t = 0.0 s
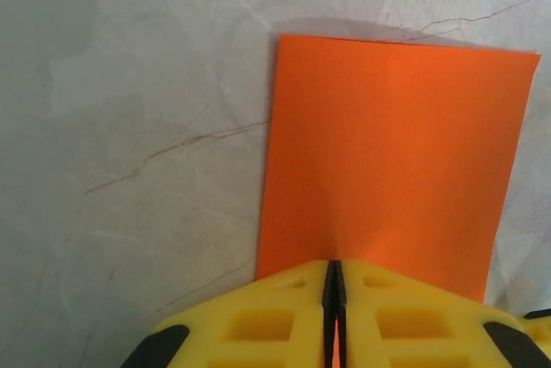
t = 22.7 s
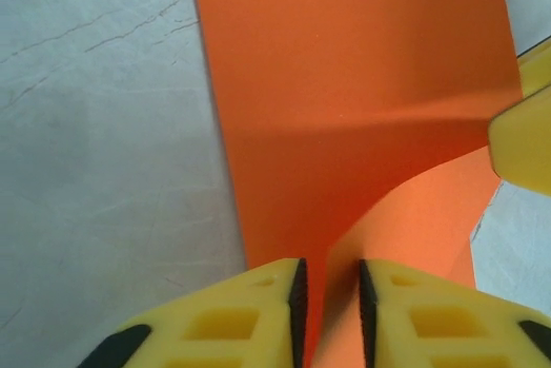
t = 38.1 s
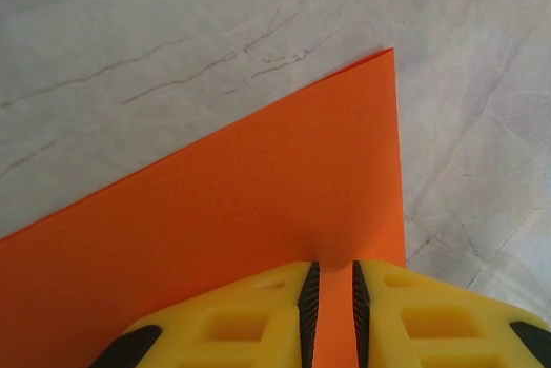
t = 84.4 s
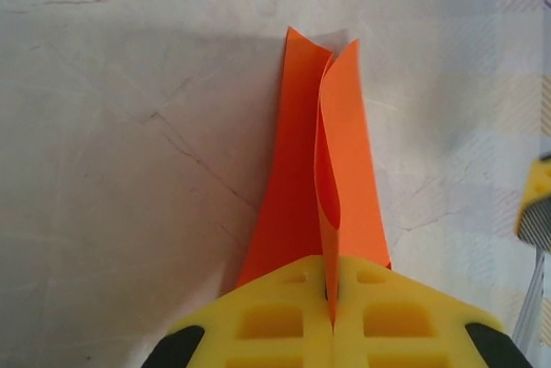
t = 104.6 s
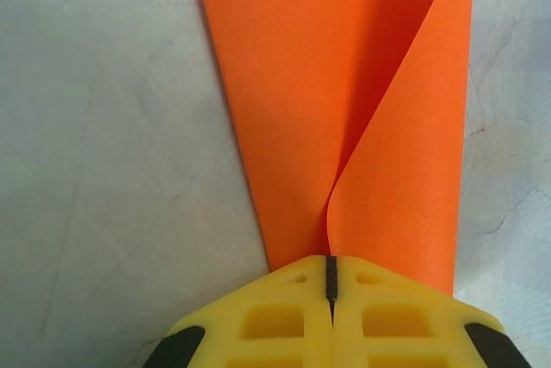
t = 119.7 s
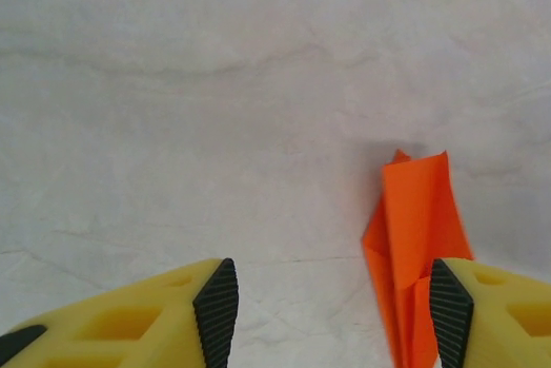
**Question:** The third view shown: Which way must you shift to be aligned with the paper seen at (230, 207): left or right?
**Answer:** left

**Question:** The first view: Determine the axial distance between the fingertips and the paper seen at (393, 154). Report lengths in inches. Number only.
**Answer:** 0.6

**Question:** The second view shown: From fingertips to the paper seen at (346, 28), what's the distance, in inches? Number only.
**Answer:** 2.8

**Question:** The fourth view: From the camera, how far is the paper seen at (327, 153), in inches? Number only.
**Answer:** 4.9

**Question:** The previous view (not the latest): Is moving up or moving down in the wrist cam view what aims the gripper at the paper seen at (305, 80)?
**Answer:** up

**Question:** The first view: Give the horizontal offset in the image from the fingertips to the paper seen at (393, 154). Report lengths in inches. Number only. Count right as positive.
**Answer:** 0.6

